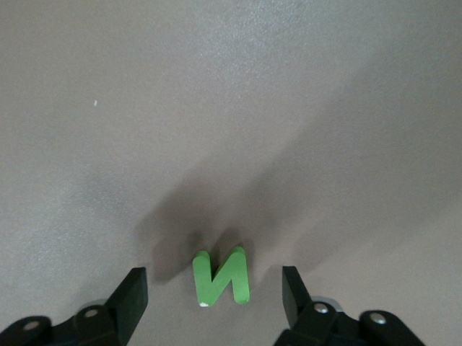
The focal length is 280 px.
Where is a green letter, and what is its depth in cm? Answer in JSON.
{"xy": [221, 277], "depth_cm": 15.8}
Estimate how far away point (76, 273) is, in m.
0.16
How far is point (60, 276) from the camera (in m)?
0.16
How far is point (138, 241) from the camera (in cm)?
15.9
